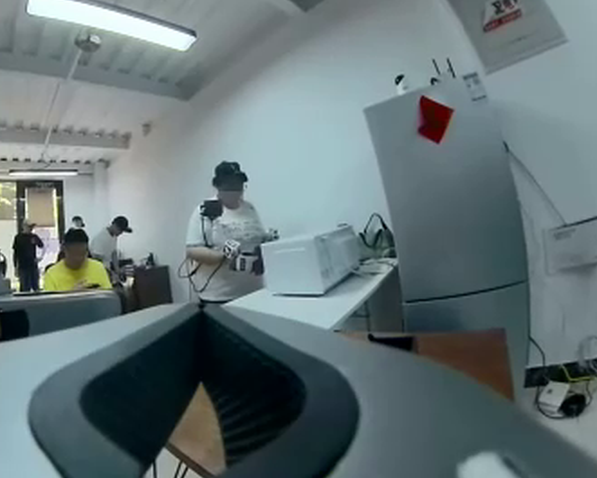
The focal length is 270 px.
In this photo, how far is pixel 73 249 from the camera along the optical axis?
153.9 centimetres

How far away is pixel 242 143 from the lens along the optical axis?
2430 millimetres

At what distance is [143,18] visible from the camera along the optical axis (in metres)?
1.134

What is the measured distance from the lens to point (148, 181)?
343.5 centimetres

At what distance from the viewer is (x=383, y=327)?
1.896 m

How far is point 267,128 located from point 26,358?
2.428 metres

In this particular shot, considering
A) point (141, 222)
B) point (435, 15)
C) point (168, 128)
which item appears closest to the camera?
point (435, 15)

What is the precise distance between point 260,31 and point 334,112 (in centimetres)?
113.4

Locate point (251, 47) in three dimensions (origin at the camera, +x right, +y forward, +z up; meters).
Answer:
(-0.346, 2.157, 1.790)

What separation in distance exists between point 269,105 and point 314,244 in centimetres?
156.7

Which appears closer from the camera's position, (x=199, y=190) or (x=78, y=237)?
(x=78, y=237)

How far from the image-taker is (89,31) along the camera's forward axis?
1349mm

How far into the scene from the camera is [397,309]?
183.9cm

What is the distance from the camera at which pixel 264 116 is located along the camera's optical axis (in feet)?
7.397

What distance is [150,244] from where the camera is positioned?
3.589m

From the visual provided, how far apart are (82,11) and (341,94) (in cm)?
185.2

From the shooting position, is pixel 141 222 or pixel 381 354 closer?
pixel 381 354

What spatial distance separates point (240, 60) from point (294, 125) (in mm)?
963

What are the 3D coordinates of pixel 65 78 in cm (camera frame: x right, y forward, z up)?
(-205.6, 156.2, 140.3)

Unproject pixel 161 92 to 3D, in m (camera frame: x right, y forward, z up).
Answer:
(-1.457, 2.438, 1.598)

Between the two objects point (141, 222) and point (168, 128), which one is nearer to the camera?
point (168, 128)

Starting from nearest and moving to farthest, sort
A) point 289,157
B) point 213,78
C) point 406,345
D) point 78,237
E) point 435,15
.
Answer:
point 406,345
point 435,15
point 78,237
point 289,157
point 213,78

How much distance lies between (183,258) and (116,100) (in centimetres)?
218.0
